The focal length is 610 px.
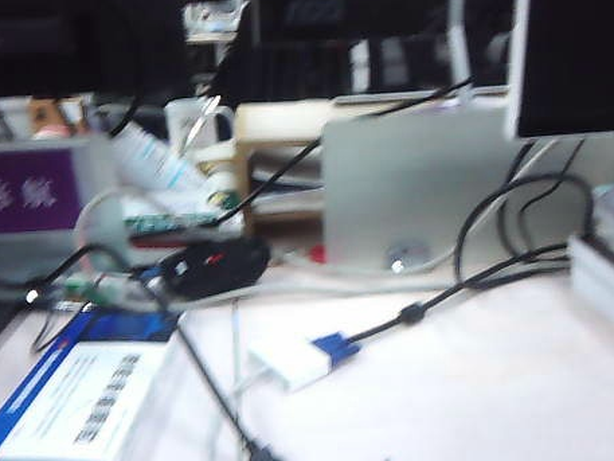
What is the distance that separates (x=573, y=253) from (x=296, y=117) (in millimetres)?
321

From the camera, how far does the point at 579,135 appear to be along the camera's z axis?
0.426 meters

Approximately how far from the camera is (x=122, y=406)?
400 millimetres

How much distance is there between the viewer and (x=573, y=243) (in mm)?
577

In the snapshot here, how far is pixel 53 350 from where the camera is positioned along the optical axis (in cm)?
46.5

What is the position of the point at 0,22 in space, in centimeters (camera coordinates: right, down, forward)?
(-19.7, -13.4, 39.2)

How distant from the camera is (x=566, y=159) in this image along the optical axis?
0.589m

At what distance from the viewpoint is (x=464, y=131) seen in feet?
1.885

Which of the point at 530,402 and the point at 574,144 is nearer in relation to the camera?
the point at 530,402

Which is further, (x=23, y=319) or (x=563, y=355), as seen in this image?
(x=23, y=319)

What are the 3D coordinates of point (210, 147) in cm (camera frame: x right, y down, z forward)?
(-13.6, -11.7, 85.4)

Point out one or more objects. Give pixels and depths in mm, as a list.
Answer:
- blue-edged card (78, 402): 406 mm

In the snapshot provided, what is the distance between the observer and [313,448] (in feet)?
1.284

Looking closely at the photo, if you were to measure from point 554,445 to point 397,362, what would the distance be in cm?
12.7

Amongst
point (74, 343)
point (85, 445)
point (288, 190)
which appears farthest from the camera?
point (288, 190)

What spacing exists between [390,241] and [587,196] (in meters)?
0.180

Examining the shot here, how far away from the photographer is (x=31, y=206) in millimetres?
538

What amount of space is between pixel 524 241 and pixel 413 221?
0.375 feet
